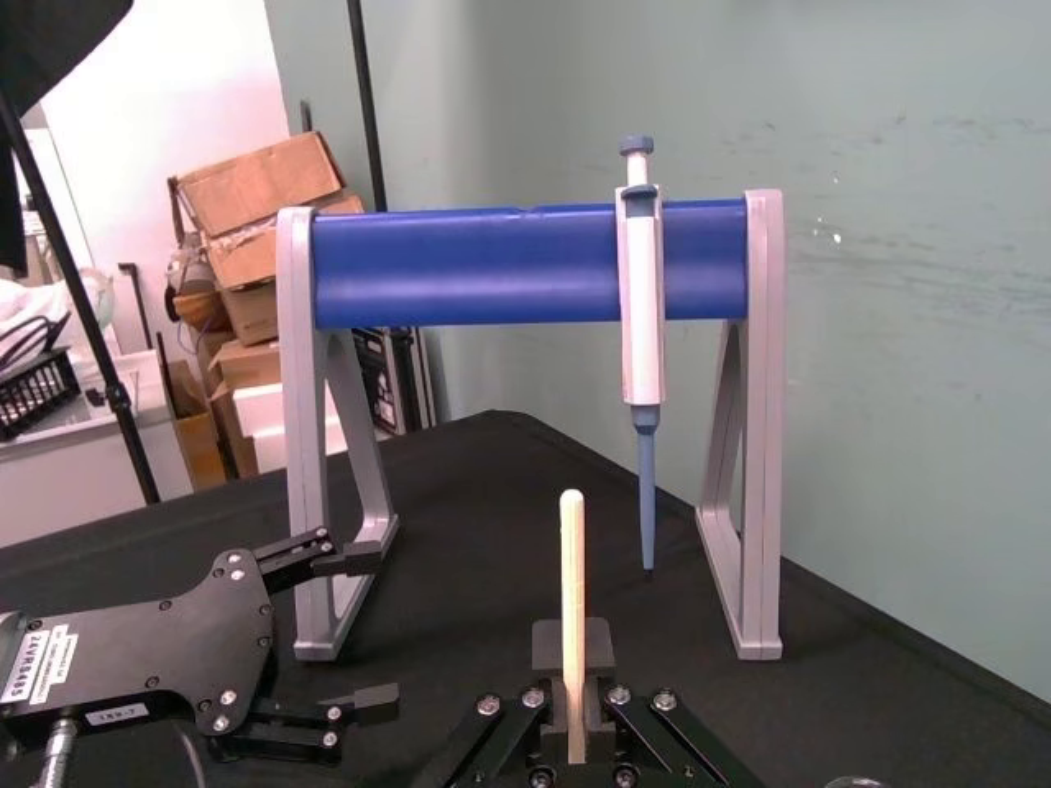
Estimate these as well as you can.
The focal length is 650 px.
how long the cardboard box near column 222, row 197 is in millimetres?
Approx. 358 millimetres.
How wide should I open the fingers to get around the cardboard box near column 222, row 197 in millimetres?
Approx. 144 millimetres.
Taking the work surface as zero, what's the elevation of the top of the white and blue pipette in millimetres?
Approx. 295 millimetres.
